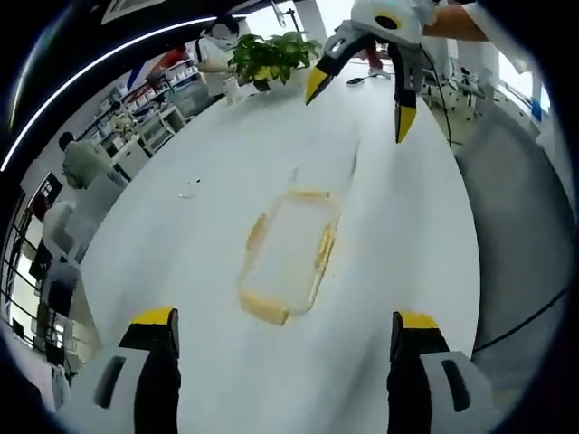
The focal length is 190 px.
Which is farther away in this picture, the surface at (x=355, y=281) or the surface at (x=266, y=154)? the surface at (x=266, y=154)
Measure the surface at (x=409, y=110) to the surface at (x=137, y=144), straight line. 315.2 cm
Is distance camera to the surface at (x=137, y=144) smaller than 400 cm? True or false? true
Kindly provide the distance between the surface at (x=355, y=281) and the surface at (x=266, y=154). 34.6 cm
